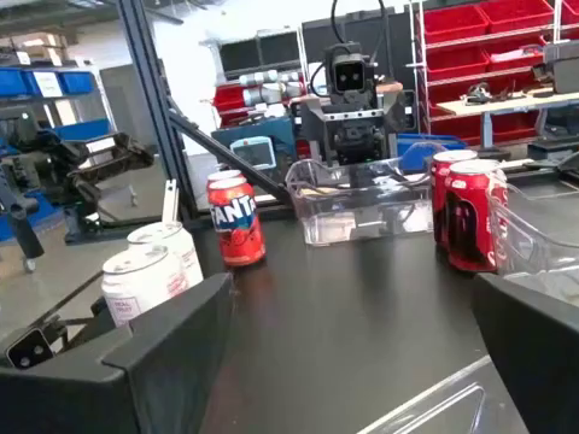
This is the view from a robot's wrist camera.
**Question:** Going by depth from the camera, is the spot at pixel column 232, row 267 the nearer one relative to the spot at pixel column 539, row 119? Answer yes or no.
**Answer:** yes

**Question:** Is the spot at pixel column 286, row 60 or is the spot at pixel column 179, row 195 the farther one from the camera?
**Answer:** the spot at pixel column 286, row 60

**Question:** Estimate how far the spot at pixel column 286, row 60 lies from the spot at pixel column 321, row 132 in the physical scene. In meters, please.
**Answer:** about 3.04 metres

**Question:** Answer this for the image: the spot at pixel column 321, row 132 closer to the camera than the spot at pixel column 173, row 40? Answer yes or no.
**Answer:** yes

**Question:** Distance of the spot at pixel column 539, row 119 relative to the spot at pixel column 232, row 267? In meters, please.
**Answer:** about 2.94 metres

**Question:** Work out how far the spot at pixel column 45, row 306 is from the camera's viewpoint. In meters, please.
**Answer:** about 2.49 metres

